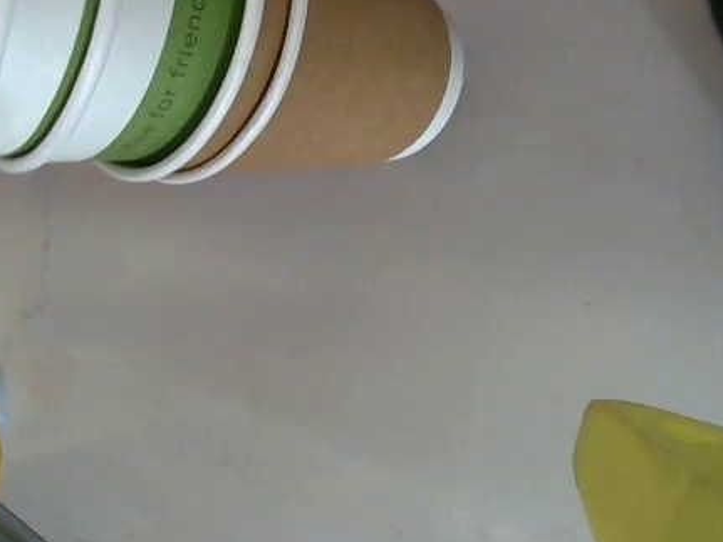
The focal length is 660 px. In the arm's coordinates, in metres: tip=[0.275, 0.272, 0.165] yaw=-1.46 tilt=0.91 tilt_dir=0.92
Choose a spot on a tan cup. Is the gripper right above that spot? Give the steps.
Tan cup: pixel (349, 64)
Where the gripper would land: (618, 346)
Error right in the image ≈ -0.030 m
Error up in the image ≈ 0.074 m
Image right, in the arm's axes = (cos(yaw), sin(yaw)) = (cos(-1.46), sin(-1.46)) = (0.111, -0.994)
Image up, in the arm's axes = (-sin(yaw), cos(yaw)) = (0.994, 0.111)
Move = error right × image right + error up × image up = -0.030 × (0.111, -0.994) + 0.074 × (0.994, 0.111) = (0.070, 0.038) m
Target = tip + move = (0.275, 0.272) + (0.070, 0.038) = (0.345, 0.310) m
Distance to move = √(0.070² + 0.038²) = 0.080 m
Lined up (within 0.02 m)? 0.080 ≥ 0.02, so no
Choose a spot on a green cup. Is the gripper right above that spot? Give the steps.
Green cup: pixel (165, 14)
Where the gripper would land: (618, 346)
Error right in the image ≈ -0.033 m
Error up in the image ≈ 0.071 m
Image right, in the arm's axes = (cos(yaw), sin(yaw)) = (cos(-1.46), sin(-1.46)) = (0.111, -0.994)
Image up, in the arm's axes = (-sin(yaw), cos(yaw)) = (0.994, 0.111)
Move = error right × image right + error up × image up = -0.033 × (0.111, -0.994) + 0.071 × (0.994, 0.111) = (0.067, 0.041) m
Target = tip + move = (0.275, 0.272) + (0.067, 0.041) = (0.342, 0.313) m
Distance to move = √(0.067² + 0.041²) = 0.079 m
Lined up (within 0.02 m)? 0.079 ≥ 0.02, so no
